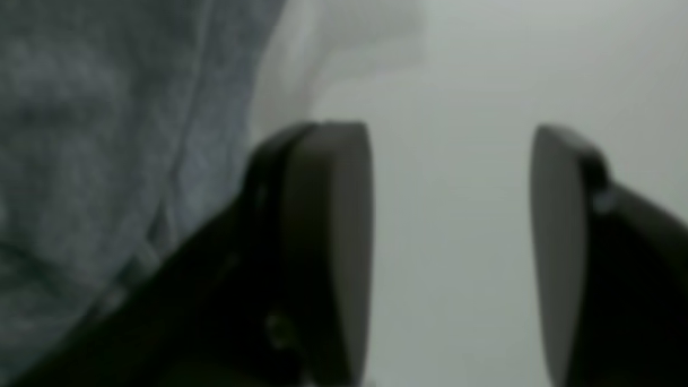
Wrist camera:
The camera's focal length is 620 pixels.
<question>If you stretched a string from the surface at 73,376 straight to the surface at 215,276, how long would it be? [cm] Write numbers in words.</question>
<answer>two centimetres</answer>
<question>How much more remote from the camera is the surface at 327,92 than the surface at 585,274? [cm] Write numbers in words.</question>
<answer>twelve centimetres</answer>
<question>Give me the range from the camera to the surface at 87,359. [cm] Write numbers in words.</question>
<answer>seven centimetres</answer>
<question>Given the surface at 73,376 and the surface at 392,43, return the one closer to the camera.</question>
<answer>the surface at 73,376</answer>
<question>I'd like the distance from the camera to the surface at 215,276. [cm] Write numbers in words.</question>
<answer>eight centimetres</answer>
<question>At what distance from the camera does the surface at 158,95 appear? [cm] Write numbers in words.</question>
<answer>nineteen centimetres</answer>
<question>Can you estimate how far the surface at 158,95 is from the surface at 392,43? [cm] Write numbers in words.</question>
<answer>seven centimetres</answer>
<question>Estimate, in the real 3D scene, the distance from the surface at 585,274 to the surface at 327,92. [cm] Write numbers in words.</question>
<answer>thirteen centimetres</answer>
